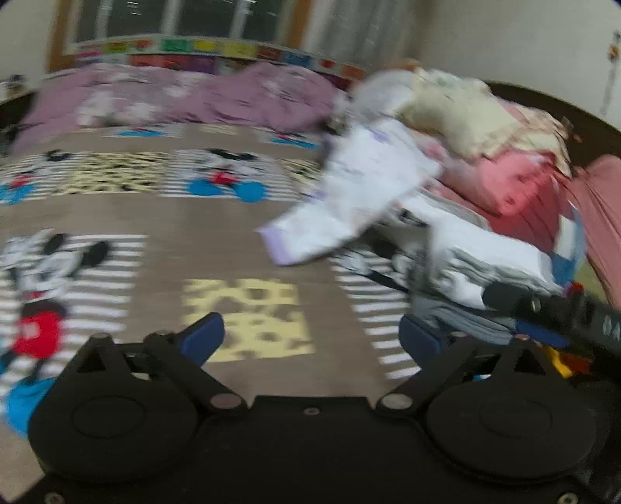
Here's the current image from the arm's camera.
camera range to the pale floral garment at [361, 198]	44.5 cm
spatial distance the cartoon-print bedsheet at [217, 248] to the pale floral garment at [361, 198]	23.7 cm
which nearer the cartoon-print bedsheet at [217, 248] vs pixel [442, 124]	The cartoon-print bedsheet at [217, 248]
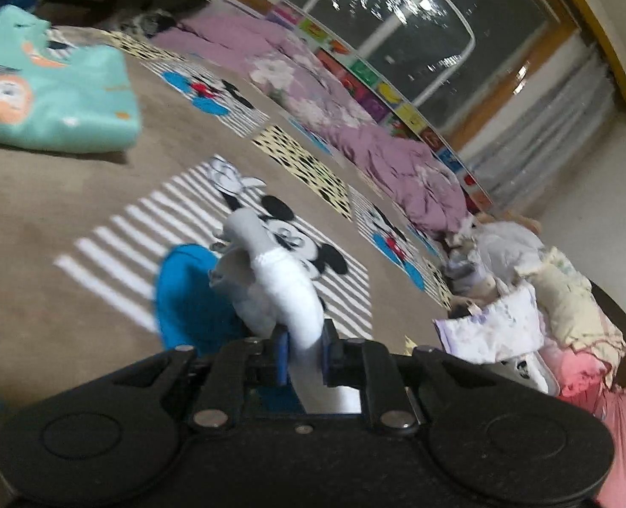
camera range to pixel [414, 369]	8.9 cm
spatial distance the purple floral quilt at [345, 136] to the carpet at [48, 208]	121.2 cm
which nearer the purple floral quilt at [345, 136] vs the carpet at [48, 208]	The carpet
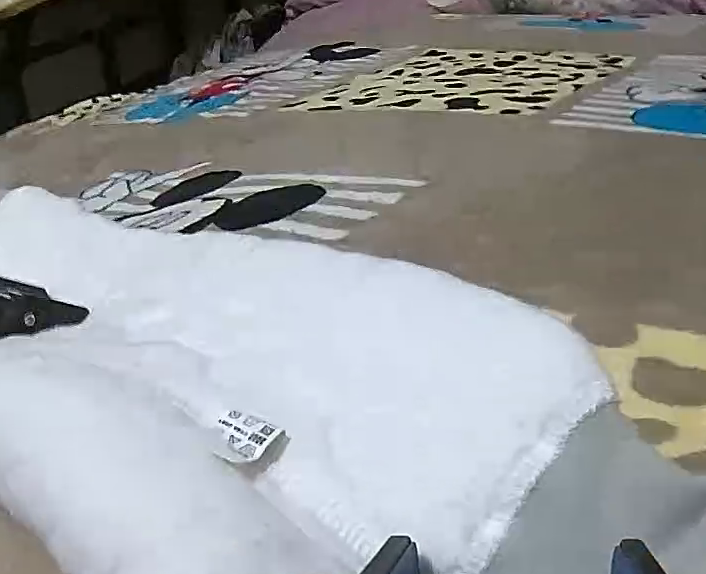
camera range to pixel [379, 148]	48.5 cm
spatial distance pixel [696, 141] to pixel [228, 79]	63.8 cm
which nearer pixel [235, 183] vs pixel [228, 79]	Pixel [235, 183]
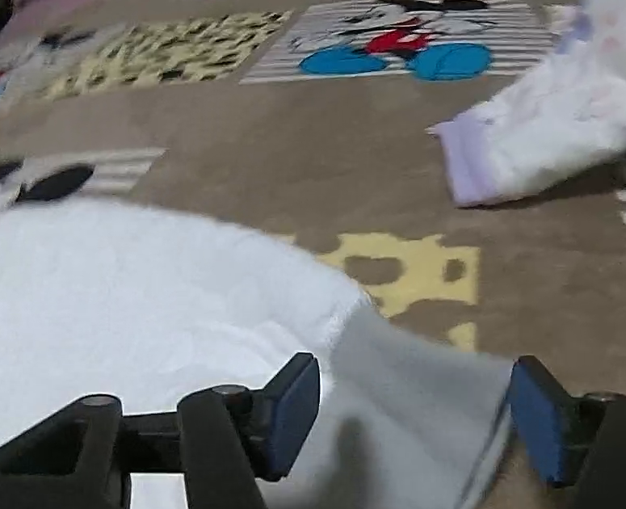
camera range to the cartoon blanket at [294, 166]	38.2 cm
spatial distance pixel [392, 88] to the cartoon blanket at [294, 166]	14.2 cm
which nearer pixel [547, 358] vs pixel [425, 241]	Pixel [547, 358]
